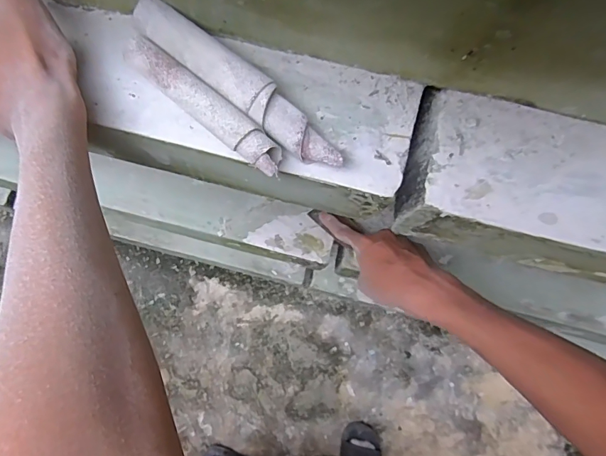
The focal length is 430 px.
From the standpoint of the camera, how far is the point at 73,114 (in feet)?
0.787

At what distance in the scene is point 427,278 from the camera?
1.370 feet

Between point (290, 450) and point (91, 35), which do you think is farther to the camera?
point (290, 450)

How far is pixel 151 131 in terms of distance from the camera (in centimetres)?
28.4

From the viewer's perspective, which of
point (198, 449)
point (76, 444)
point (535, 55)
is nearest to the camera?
point (76, 444)

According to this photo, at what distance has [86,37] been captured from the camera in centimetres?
29.4

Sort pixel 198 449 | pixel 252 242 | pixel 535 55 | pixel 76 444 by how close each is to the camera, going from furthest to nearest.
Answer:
pixel 198 449 > pixel 252 242 > pixel 535 55 > pixel 76 444

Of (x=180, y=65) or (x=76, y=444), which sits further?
(x=180, y=65)

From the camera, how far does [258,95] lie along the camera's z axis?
0.265m

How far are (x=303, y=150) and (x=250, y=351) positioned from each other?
3.654 ft

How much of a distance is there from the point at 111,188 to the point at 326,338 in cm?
92.1

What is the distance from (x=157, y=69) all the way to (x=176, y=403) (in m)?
1.211

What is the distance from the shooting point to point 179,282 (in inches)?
51.26

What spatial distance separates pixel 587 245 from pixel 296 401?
1.112 meters

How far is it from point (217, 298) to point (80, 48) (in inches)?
42.27

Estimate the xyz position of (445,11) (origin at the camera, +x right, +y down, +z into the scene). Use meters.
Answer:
(0.075, -0.118, 0.247)

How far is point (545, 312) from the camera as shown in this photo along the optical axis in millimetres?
578

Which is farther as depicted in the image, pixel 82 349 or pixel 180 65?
pixel 180 65

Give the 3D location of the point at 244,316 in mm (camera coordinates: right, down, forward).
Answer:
(-188, 273, 1307)

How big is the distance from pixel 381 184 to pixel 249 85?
10.8 cm

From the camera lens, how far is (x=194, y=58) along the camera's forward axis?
269mm

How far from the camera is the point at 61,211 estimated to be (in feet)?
0.646

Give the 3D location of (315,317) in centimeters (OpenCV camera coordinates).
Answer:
(2.8, 27.8, 133.4)
